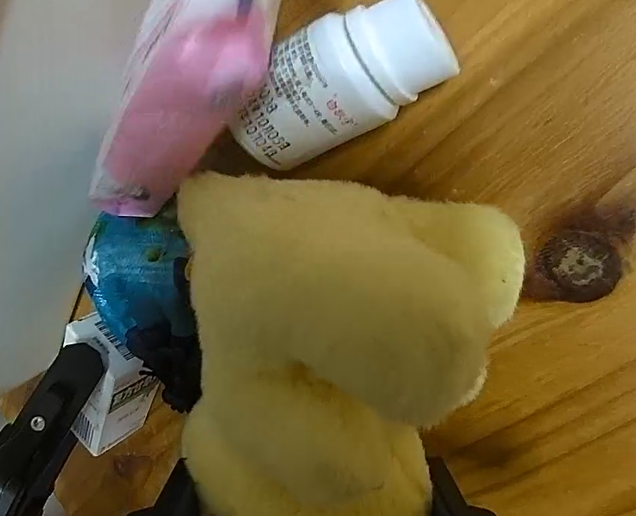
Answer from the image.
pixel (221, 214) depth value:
9 centimeters.
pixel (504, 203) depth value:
12 centimeters.
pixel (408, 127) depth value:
13 centimeters.
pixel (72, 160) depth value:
16 centimeters.
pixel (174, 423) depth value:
21 centimeters.
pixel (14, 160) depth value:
13 centimeters.
